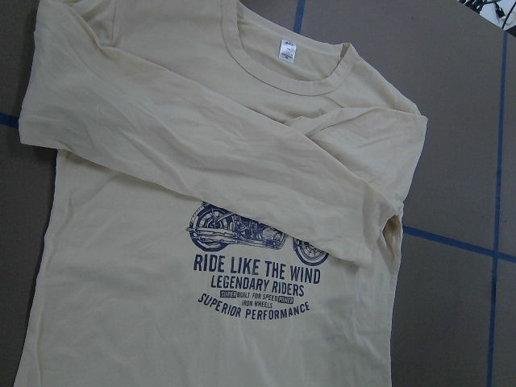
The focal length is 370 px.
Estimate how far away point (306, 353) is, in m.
0.422
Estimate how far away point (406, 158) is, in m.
0.517
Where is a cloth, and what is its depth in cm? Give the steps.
Pixel: (222, 238)
Edge pixels: (55, 192), (404, 198)
Size in pixels = √((404 − 55)² + (198 − 192)²) = 349 px
Actual size ≈ 40.6 cm
Depth = focal length × actual size ÷ size in pixels = 370 × 40.6 ÷ 349 = 43.0 cm
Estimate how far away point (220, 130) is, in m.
0.407
